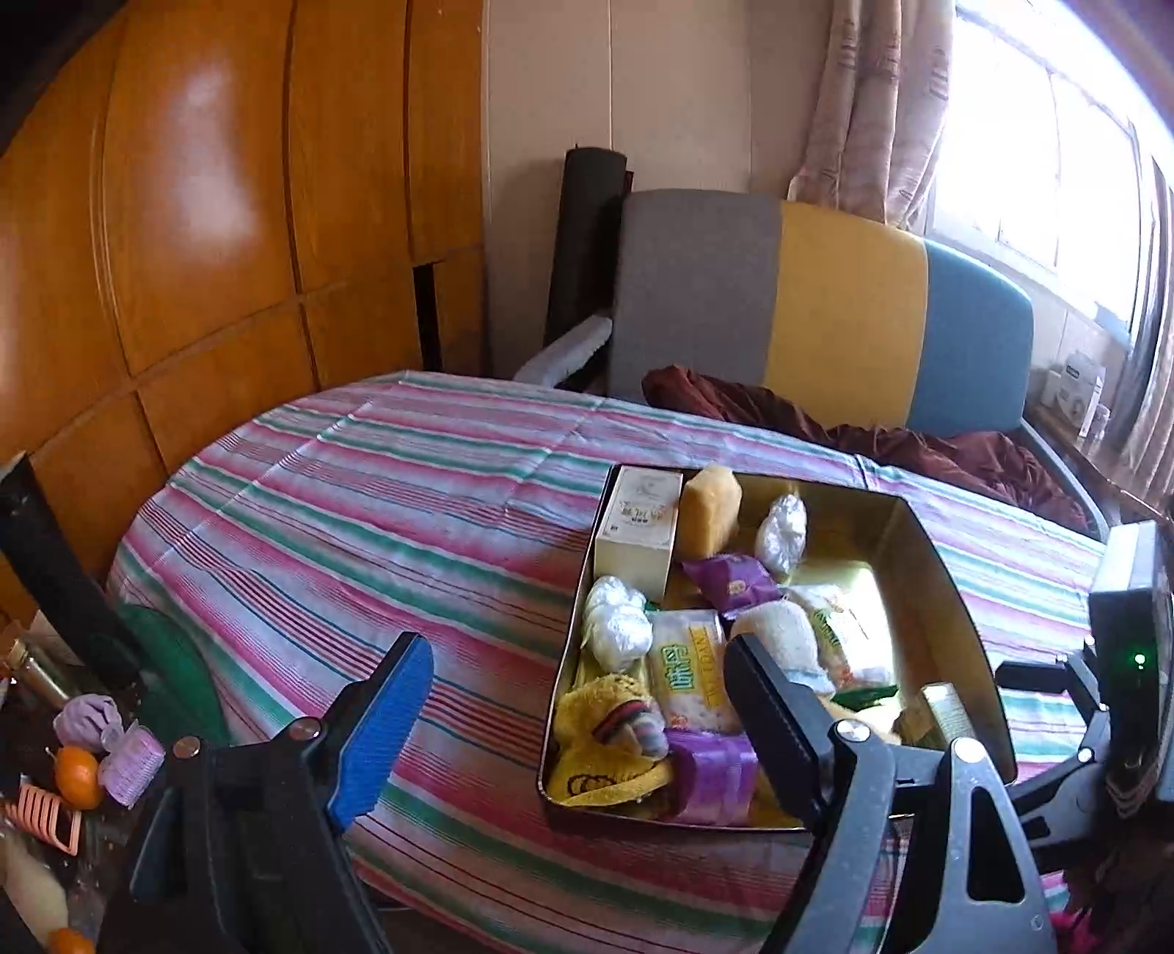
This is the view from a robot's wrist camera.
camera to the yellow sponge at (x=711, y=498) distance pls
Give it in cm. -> That's 30.9 centimeters.
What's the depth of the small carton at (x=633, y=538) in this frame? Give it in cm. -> Somewhere near 29.6 centimeters.
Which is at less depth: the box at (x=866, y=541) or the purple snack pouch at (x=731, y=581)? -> Looks like the purple snack pouch.
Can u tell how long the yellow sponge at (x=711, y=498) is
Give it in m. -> Best guess, 0.072 meters.
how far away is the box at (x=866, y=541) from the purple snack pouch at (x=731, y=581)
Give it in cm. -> I get 17.8 centimeters.
